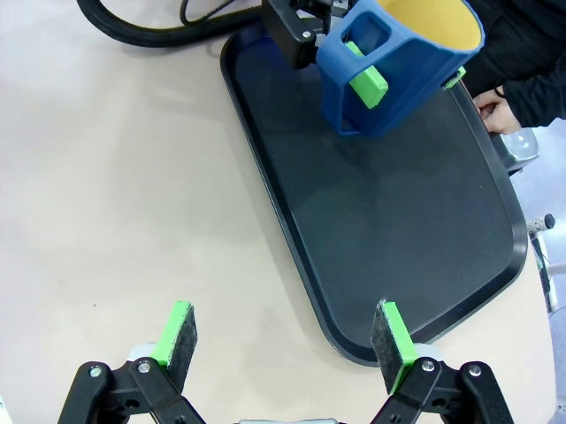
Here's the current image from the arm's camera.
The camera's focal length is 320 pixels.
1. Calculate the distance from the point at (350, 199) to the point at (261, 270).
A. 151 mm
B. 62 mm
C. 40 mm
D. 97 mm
D
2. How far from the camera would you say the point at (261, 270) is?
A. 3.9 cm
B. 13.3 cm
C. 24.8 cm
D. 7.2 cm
C
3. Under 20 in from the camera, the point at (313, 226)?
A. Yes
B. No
A
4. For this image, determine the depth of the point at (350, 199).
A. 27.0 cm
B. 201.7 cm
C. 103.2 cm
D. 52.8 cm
A
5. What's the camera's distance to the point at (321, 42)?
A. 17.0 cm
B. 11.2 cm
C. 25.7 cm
A
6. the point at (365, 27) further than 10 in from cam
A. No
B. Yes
A
